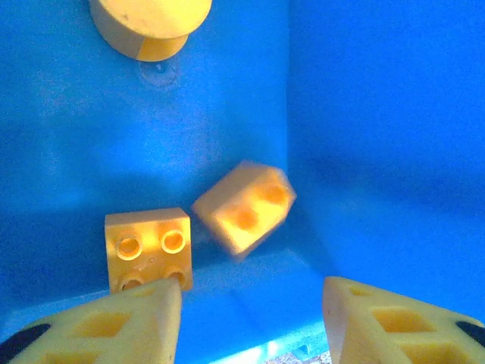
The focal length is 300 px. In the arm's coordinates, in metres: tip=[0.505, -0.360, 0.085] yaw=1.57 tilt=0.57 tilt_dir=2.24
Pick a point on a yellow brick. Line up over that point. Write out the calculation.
Yellow brick: at (147, 242)
Spot straight below the gripper: (198, 245)
Error right in the picture ≈ -0.026 m
Error up in the picture ≈ 0.010 m
Picture right, in the arm's axes = (cos(yaw), sin(yaw)) = (cos(1.57), sin(1.57)) = (0.001, 1.000)
Picture up, in the arm's axes = (-sin(yaw), cos(yaw)) = (-1.000, 0.001)
Move = error right × picture right + error up × picture up = -0.026 × (0.001, 1.000) + 0.010 × (-1.000, 0.001) = (-0.010, -0.026) m
Goal = tip + move = (0.505, -0.360) + (-0.010, -0.026) = (0.495, -0.386) m
Distance to move = √((-0.010)² + (-0.026)²) = 0.028 m
Already lined up (within 0.02 m)? 0.028 ≥ 0.02, so no
